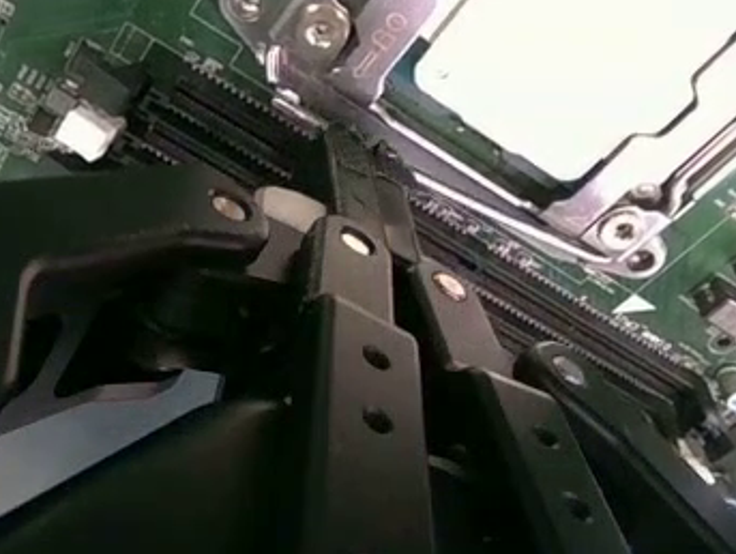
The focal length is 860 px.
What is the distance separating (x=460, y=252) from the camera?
0.173 m

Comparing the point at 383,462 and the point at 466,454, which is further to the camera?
the point at 466,454

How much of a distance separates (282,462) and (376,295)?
0.115 feet

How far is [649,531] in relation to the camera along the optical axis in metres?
0.104

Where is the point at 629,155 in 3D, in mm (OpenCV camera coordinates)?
(46, -22, 155)

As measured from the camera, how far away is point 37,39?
0.479 ft

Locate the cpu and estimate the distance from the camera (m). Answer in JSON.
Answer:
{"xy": [584, 20], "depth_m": 0.137}

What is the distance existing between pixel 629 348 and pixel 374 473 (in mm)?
124

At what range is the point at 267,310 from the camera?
11.1cm

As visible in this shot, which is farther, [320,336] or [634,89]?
[634,89]

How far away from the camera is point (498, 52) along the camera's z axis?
141 millimetres

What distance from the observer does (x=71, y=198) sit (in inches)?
3.67

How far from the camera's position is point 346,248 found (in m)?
0.116

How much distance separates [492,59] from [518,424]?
0.228 feet

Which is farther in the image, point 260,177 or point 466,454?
point 260,177

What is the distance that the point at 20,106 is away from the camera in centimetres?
15.4

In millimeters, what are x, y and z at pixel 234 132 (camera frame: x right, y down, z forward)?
(-24, -27, 154)

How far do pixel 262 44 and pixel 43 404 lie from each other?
78 millimetres
